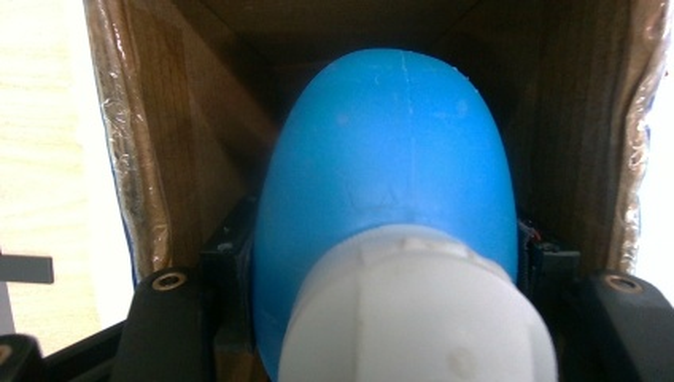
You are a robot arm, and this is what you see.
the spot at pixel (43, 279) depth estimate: 26.4cm
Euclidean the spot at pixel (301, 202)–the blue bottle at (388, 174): 1.8cm
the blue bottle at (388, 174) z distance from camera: 6.8cm
